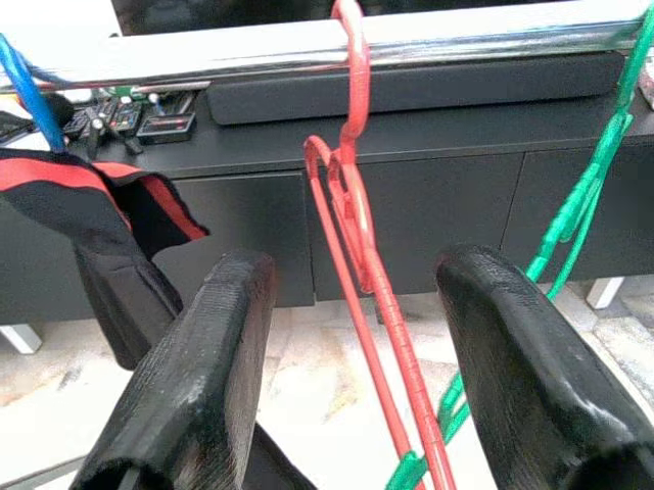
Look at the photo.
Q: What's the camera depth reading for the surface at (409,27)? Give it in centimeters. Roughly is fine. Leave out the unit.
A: 18
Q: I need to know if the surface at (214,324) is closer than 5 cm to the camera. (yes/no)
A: no
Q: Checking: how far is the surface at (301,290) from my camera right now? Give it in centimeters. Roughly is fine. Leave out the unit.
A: 84
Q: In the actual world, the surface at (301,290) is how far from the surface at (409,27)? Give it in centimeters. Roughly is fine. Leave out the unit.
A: 69
